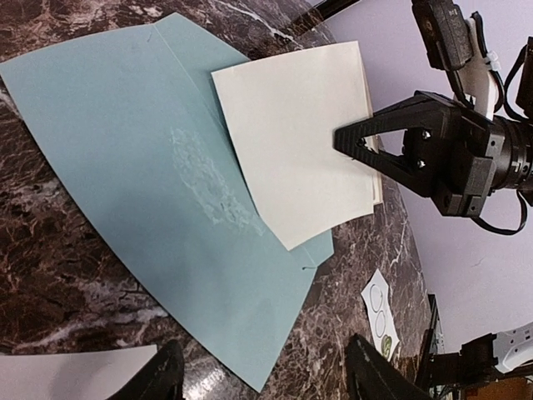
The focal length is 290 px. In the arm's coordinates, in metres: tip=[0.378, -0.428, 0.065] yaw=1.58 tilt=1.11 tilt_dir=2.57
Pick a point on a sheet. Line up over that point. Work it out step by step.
Sheet: pixel (117, 104)
Where the gripper would land: (188, 343)
Offset right in the image ≈ -0.058 m
Offset up in the image ≈ 0.110 m
Image right, in the arm's axes = (cos(yaw), sin(yaw)) = (cos(1.58), sin(1.58)) = (-0.009, 1.000)
Image up, in the arm's axes = (-sin(yaw), cos(yaw)) = (-1.000, -0.009)
Move = offset right * image right + offset up * image up = -0.058 * (-0.009, 1.000) + 0.110 * (-1.000, -0.009) = (-0.109, -0.059) m
Goal = tip + move = (0.378, -0.428) + (-0.109, -0.059) = (0.269, -0.487) m
Distance to move = sqrt((-0.109)^2 + (-0.059)^2) = 0.124 m
Already lined up (within 0.02 m)? 0.124 >= 0.02, so no
